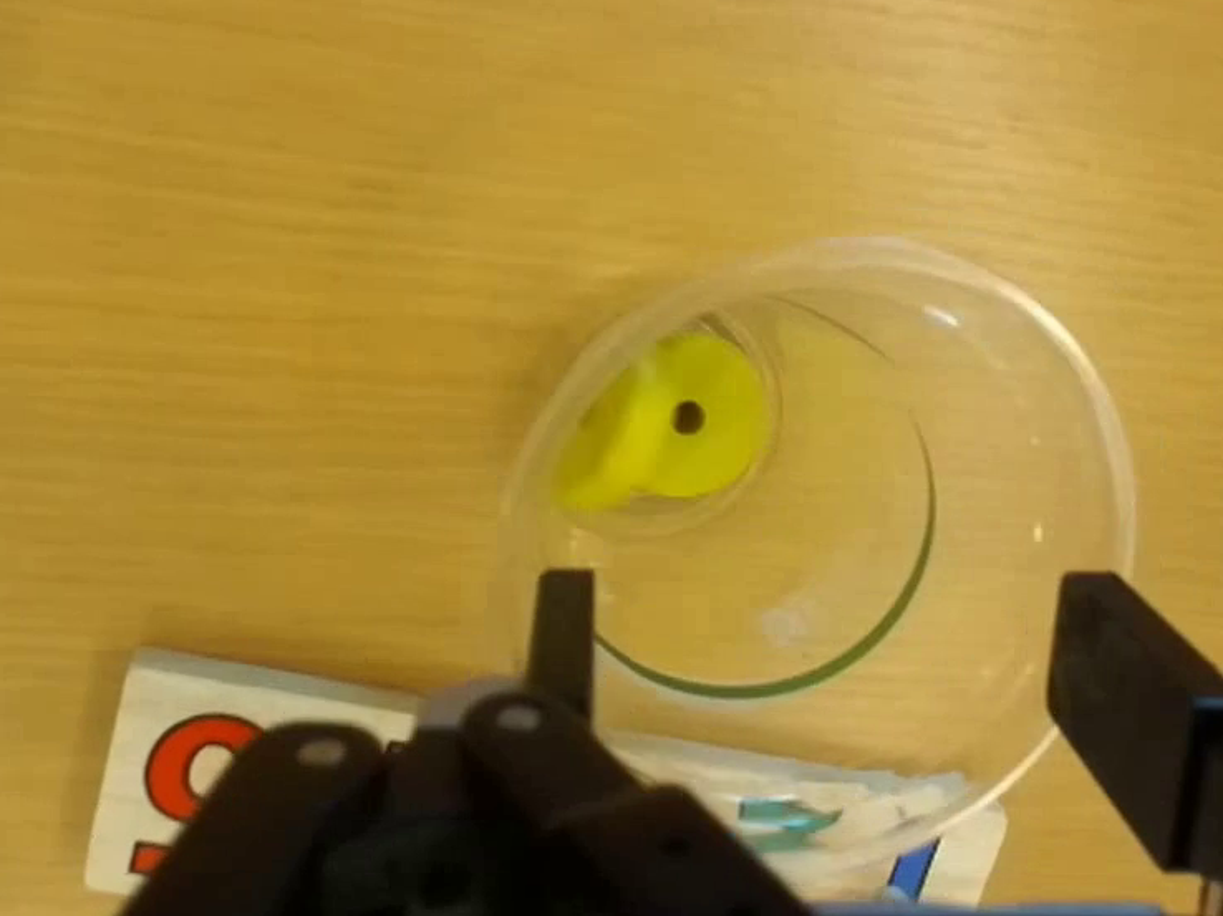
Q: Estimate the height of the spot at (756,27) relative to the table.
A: Its height is 0.0 centimetres.
